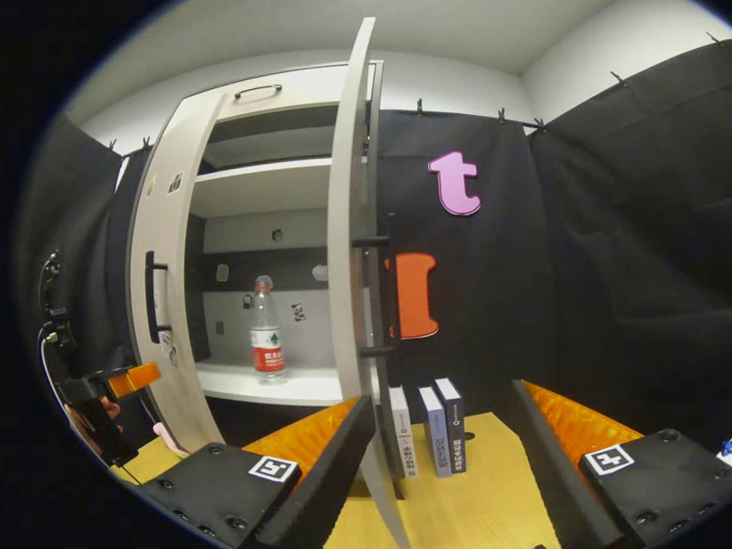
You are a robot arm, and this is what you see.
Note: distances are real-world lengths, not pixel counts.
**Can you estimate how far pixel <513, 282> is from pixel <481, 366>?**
about 14.2 in

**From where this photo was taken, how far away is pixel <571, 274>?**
about 32.5 in

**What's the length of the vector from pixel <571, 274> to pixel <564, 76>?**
about 61.4 in

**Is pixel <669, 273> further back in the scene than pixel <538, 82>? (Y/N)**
N

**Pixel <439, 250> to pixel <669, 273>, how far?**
about 30.1 in

